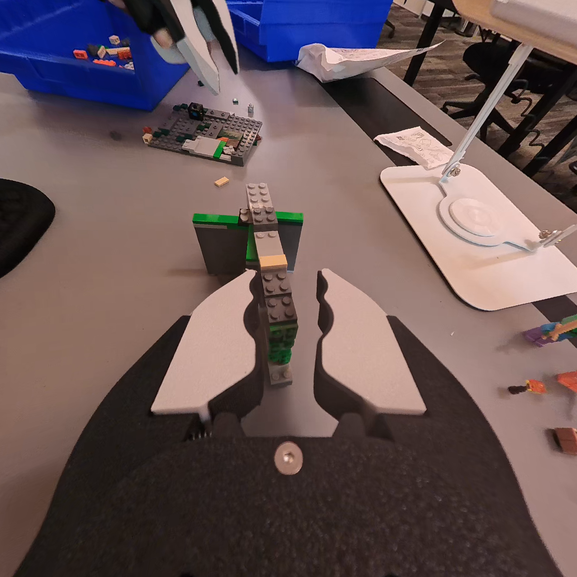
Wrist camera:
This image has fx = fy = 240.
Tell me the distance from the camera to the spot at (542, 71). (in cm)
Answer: approximately 129.4 centimeters
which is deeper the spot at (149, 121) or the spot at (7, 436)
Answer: the spot at (149, 121)
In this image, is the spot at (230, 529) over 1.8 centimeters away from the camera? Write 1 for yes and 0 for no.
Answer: 1
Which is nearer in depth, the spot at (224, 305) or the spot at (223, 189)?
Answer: the spot at (224, 305)
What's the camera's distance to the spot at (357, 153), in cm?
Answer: approximately 36.0 centimeters
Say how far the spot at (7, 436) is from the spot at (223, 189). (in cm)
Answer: approximately 27.1 centimeters
